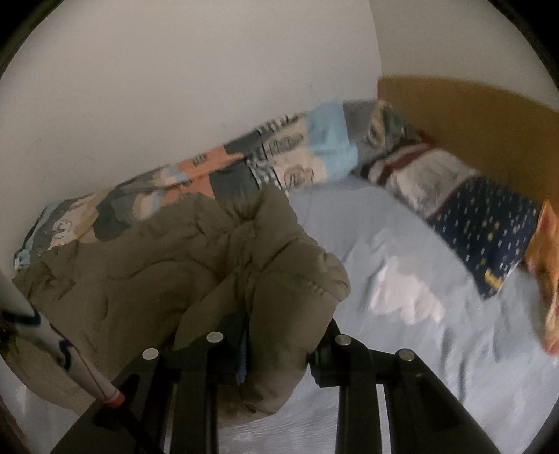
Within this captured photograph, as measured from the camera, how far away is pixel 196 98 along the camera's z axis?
79.3cm

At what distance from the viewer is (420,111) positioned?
0.654m

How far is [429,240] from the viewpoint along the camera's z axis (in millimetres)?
376

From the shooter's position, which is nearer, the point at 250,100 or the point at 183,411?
the point at 183,411

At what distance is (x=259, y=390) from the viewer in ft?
0.245

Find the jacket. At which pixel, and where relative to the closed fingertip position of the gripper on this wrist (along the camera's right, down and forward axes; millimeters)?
(157, 279), offset (-106, -1, 43)

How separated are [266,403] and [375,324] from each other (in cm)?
22.9

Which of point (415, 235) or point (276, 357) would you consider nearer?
point (276, 357)

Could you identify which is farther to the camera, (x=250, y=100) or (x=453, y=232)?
(x=250, y=100)

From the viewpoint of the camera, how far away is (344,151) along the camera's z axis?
56.0 centimetres

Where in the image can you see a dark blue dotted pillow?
[489,231]

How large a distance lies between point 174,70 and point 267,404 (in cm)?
114.6

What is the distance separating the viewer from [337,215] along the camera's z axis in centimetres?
49.8

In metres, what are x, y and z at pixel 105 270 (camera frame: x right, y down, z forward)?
(-0.181, 0.032, 0.178)

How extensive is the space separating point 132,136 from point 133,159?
0.122 m

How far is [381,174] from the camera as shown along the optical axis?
0.600 m

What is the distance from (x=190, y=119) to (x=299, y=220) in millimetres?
770

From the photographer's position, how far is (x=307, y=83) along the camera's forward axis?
845 millimetres

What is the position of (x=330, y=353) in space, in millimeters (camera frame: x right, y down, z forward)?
(21, 43, 72)
